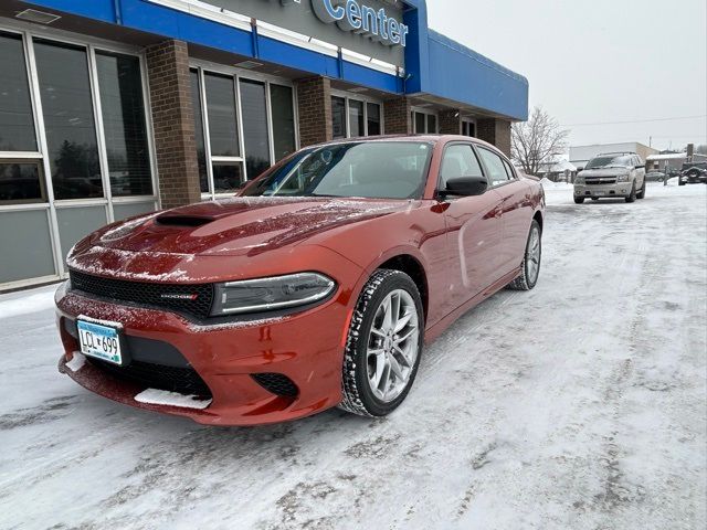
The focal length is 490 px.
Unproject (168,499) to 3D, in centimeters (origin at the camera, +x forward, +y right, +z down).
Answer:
(193, -72, 92)

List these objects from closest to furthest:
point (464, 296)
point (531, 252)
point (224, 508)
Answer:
point (224, 508) < point (464, 296) < point (531, 252)

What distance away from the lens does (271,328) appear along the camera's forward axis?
1.96m

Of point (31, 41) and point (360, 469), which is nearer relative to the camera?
point (360, 469)

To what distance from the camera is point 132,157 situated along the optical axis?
698cm

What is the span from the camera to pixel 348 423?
2.51 metres

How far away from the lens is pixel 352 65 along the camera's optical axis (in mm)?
9734

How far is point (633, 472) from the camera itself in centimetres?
205

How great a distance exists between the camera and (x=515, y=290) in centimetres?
512

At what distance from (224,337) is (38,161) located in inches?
211

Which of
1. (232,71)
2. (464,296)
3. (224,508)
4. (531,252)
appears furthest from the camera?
(232,71)

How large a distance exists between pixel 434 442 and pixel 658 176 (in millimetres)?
48449

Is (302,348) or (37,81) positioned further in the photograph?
(37,81)

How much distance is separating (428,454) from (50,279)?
18.5ft

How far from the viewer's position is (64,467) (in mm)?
2176

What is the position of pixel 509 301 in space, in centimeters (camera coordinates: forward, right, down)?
(472, 149, 35)

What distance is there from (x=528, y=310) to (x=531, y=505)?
2745mm

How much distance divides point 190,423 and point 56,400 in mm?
919

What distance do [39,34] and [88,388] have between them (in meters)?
5.43

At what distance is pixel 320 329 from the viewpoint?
2.07 meters

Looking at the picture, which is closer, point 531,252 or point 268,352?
point 268,352

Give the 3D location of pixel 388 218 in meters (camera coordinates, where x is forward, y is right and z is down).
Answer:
(2.59, 0.18, -0.25)

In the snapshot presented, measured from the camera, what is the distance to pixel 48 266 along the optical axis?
6070 millimetres
